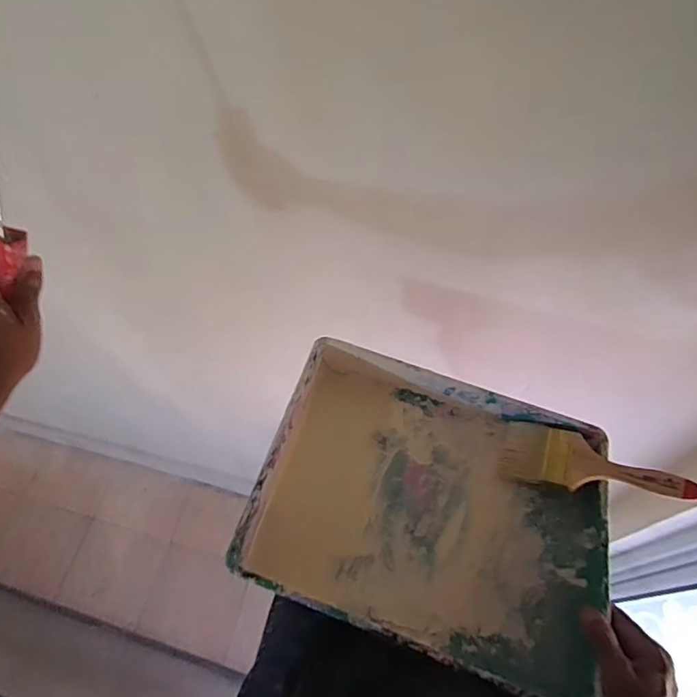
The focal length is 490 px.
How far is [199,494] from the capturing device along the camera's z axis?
2.199m

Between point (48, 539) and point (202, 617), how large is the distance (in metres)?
0.707

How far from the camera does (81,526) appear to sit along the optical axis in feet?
6.882

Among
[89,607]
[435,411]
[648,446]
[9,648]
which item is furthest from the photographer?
[89,607]

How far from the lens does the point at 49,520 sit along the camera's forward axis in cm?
208.2

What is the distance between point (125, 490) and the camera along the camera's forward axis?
85.77 inches

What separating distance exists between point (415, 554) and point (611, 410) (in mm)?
480

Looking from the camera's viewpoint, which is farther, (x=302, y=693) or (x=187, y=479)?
(x=187, y=479)

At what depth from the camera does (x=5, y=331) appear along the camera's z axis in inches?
15.88

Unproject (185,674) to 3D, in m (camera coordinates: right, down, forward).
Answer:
(-0.599, 1.165, 1.896)

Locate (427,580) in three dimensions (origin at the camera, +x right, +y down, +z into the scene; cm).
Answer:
(7.8, 23.2, 53.9)

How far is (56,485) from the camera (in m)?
2.135

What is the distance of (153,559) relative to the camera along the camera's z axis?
2.118 metres

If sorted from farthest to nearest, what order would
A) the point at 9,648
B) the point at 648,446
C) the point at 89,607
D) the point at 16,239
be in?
the point at 89,607 > the point at 9,648 > the point at 648,446 > the point at 16,239

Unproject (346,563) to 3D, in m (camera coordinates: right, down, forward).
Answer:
(-0.004, 0.219, 0.541)

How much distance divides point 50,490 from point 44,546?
0.716 feet

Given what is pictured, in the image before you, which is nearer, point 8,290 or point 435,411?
point 8,290

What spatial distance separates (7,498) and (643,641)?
2.353m

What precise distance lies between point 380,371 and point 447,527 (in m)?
0.188

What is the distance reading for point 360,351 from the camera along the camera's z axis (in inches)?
24.51

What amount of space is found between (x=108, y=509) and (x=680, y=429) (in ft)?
6.914

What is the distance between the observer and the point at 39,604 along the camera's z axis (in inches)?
76.72

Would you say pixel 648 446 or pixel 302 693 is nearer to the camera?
pixel 302 693
